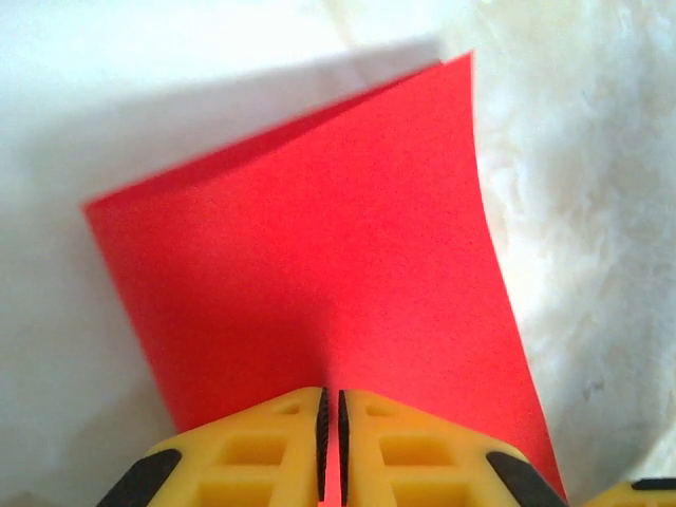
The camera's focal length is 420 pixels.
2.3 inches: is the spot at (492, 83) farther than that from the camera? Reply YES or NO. YES
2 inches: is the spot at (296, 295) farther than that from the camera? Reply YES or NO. YES
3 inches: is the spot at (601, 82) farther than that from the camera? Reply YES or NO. YES
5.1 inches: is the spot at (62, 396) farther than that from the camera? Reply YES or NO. NO
